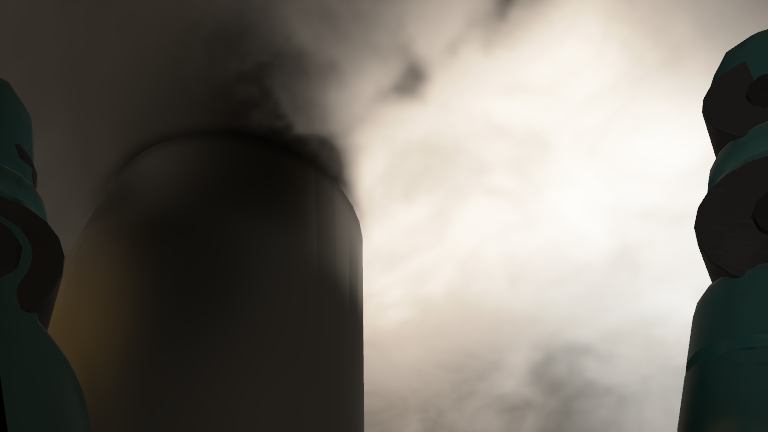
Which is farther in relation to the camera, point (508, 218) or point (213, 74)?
point (508, 218)

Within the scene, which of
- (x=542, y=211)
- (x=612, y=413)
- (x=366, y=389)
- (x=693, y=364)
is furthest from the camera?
(x=612, y=413)

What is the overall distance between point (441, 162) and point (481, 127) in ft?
0.077

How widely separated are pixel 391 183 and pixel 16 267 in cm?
19.8

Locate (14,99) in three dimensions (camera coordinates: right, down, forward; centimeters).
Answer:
(-6.1, -1.9, 9.6)

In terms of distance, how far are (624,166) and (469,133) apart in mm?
74

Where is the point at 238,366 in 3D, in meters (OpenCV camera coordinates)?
(-0.039, 0.041, 0.156)

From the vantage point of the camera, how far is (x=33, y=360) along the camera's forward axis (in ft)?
0.209

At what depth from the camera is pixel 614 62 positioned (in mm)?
230

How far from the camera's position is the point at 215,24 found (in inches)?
8.46

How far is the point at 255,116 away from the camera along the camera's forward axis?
0.782 feet

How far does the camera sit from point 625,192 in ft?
0.882

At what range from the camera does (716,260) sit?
7.1cm

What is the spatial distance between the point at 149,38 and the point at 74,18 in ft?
0.087

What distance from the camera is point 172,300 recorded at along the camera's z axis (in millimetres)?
166

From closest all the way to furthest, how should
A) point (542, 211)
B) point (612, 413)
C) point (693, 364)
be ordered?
1. point (693, 364)
2. point (542, 211)
3. point (612, 413)

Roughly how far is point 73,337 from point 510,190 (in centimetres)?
18.5

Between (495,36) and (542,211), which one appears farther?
(542,211)

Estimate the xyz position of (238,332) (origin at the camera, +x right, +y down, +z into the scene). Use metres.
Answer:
(-0.041, 0.033, 0.164)

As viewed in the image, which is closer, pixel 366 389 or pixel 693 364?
pixel 693 364

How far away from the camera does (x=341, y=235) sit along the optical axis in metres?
0.238

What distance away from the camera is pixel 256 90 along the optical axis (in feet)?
0.759

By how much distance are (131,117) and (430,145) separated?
0.410 ft
